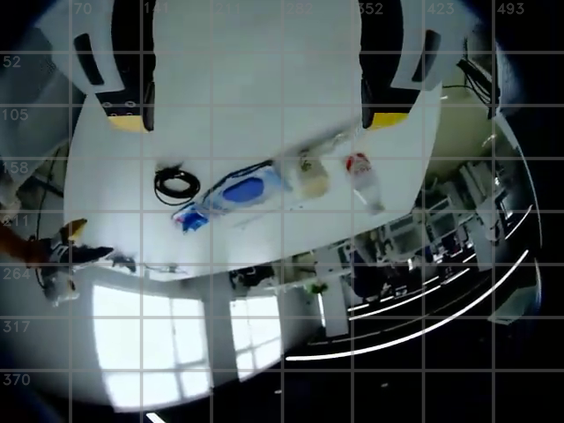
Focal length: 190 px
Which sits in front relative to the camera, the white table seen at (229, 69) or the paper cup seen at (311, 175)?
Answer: The white table.
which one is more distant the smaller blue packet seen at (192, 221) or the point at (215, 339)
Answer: The point at (215, 339).
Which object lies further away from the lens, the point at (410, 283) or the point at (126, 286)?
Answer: The point at (410, 283).
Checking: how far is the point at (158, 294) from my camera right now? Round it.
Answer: 7ft.
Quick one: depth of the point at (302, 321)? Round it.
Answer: 16ft.
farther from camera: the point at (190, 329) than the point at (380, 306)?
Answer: No.
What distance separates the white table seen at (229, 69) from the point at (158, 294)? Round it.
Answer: 9ft.
